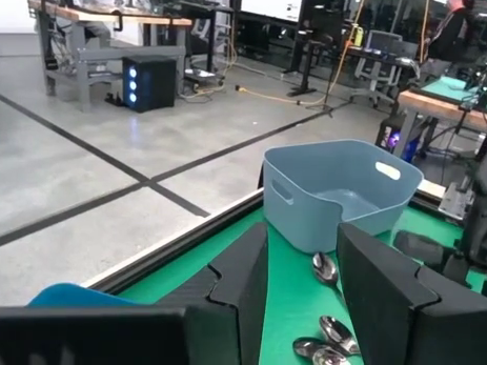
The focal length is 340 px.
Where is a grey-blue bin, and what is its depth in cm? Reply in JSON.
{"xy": [329, 186], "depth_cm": 72.2}
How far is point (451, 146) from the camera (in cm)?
309.0
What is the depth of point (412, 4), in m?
3.950
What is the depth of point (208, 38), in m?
4.280
